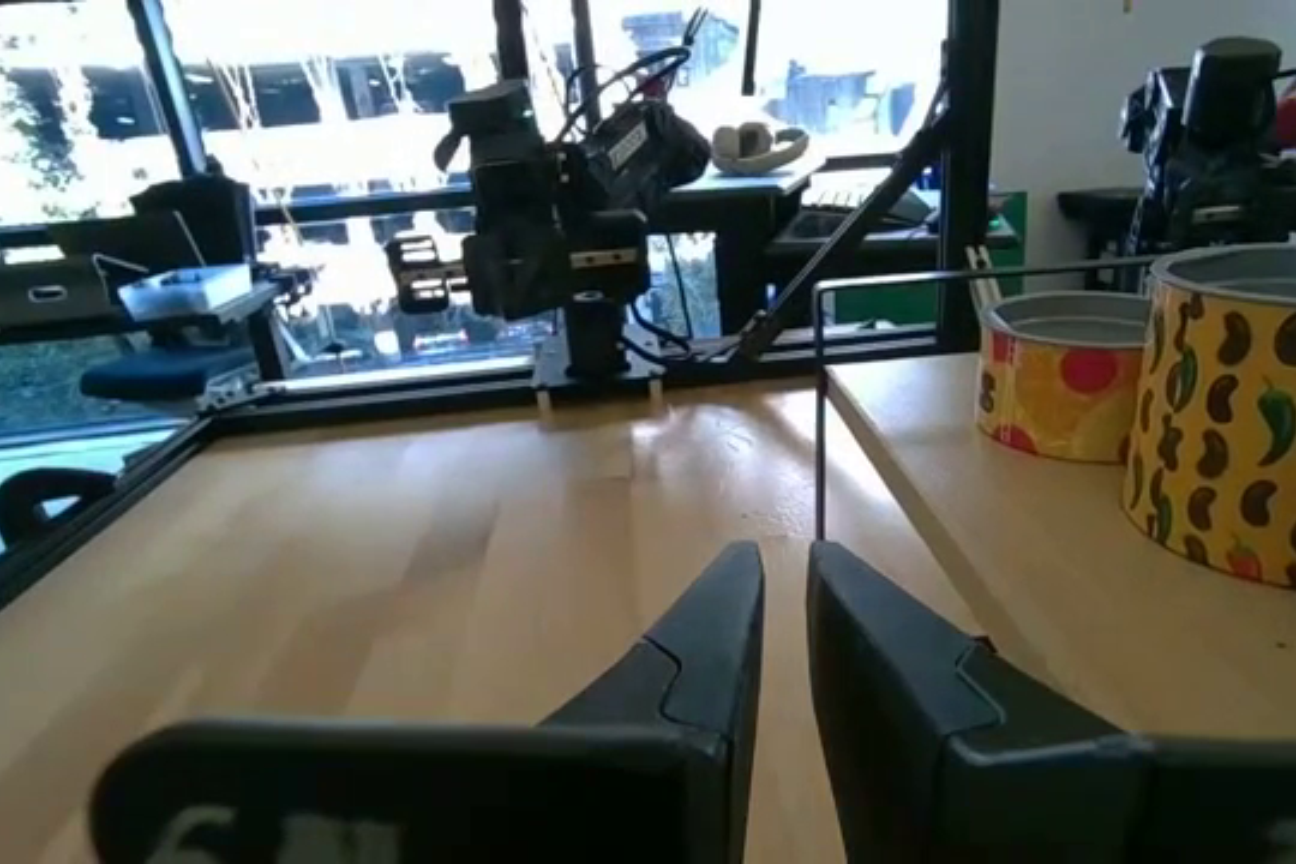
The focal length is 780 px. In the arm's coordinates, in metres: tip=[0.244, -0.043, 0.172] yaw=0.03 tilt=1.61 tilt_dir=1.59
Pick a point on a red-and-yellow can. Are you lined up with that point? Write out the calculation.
Red-and-yellow can: at (1062, 373)
Spot straight below the gripper: below the image
Offset right in the image ~ 0.088 m
Offset up in the image ~ 0.110 m
Image right, in the arm's axes = (cos(yaw), sin(yaw)) = (cos(0.03), sin(0.03)) = (1.000, 0.030)
Image up, in the arm's axes = (-sin(yaw), cos(yaw)) = (-0.030, 1.000)
Move = offset right * image right + offset up * image up = 0.088 * (1.000, 0.030) + 0.110 * (-0.030, 1.000) = (0.085, 0.113) m
Goal = tip + move = (0.244, -0.043) + (0.085, 0.113) = (0.329, 0.070) m
Distance to move = sqrt(0.085**2 + 0.113**2) = 0.141 m
Lined up (within 0.02 m)? 0.141 >= 0.02, so no
